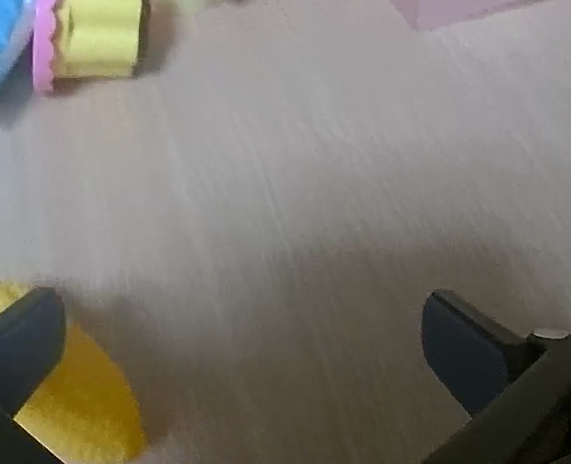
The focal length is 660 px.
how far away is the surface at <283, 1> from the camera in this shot About 276 mm.
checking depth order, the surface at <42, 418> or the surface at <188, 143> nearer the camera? The surface at <42, 418>.
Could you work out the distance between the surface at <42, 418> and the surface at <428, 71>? About 187 mm.
